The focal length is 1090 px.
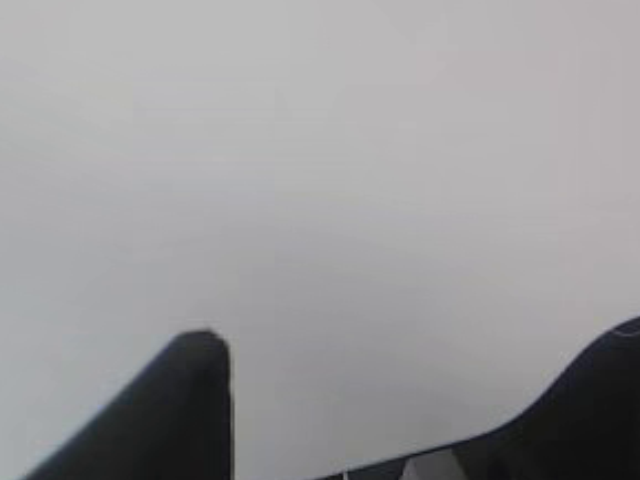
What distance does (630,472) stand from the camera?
2.433 ft

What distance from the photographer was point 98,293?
349 mm

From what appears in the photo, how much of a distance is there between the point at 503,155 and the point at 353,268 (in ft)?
0.20

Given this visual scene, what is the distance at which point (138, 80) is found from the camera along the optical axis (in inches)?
13.57

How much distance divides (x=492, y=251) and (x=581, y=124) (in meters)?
0.05

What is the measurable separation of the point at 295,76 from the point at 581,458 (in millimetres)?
509

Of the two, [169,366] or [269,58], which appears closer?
[169,366]

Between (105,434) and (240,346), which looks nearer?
(105,434)

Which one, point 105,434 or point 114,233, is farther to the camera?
point 114,233

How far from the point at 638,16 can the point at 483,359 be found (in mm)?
125

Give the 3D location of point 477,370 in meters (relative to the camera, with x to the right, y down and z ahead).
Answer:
(0.051, 0.042, 0.357)

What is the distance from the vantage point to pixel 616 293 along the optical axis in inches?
14.07

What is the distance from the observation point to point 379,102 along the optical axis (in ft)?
1.14

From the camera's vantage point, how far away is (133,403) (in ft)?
0.34

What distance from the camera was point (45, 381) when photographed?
0.35 m

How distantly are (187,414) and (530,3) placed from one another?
27.4 centimetres

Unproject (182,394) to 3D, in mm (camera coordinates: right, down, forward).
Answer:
(-12, 14, 104)

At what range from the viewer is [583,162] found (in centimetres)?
35.3

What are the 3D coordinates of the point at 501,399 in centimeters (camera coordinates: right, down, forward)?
(5.9, 5.2, 35.8)

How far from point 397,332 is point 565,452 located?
1.546 feet

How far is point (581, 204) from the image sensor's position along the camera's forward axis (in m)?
0.35
